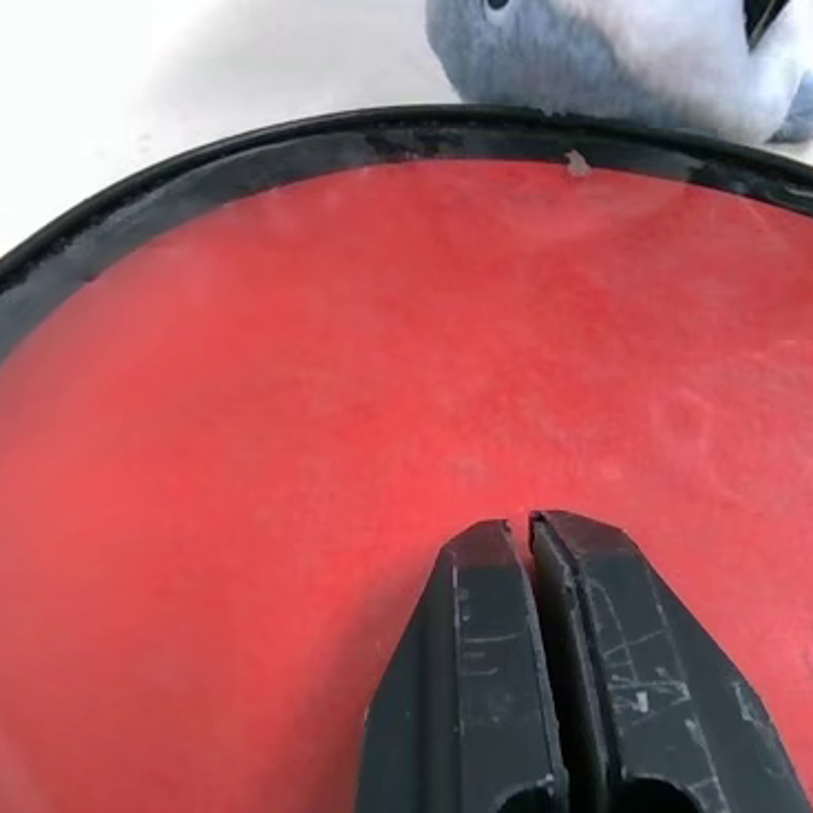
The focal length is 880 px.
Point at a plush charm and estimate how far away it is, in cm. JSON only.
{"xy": [608, 16], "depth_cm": 16.7}
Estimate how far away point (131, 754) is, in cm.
9.1
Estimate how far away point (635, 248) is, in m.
0.154
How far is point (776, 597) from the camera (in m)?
0.108
